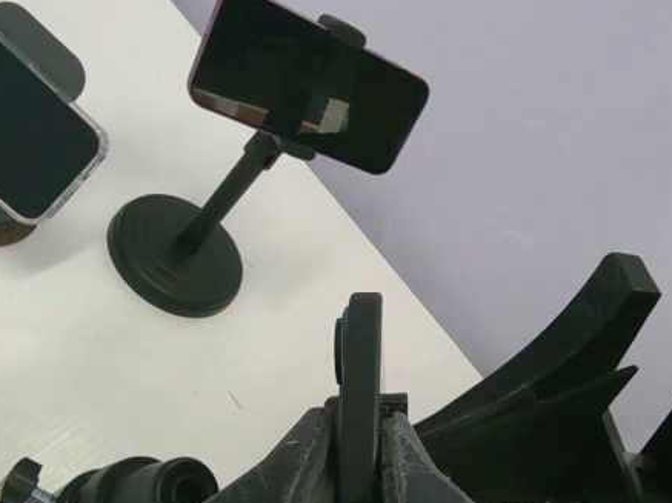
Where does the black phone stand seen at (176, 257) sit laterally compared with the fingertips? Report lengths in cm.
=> Close to 16.3 centimetres to the left.
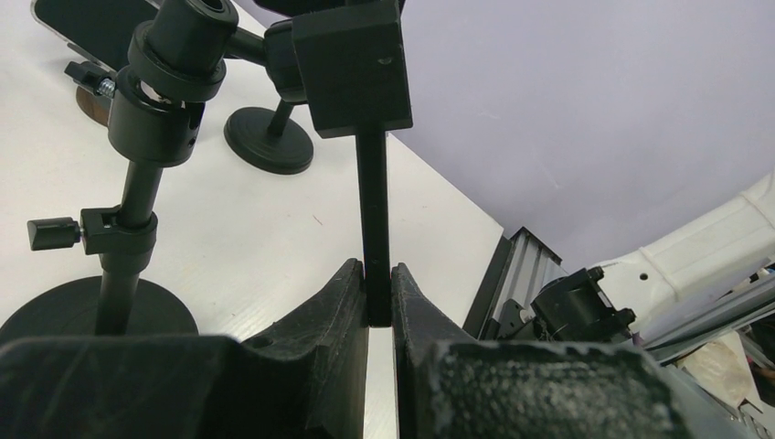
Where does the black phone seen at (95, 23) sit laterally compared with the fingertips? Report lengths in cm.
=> Close to 27.1 centimetres to the left.
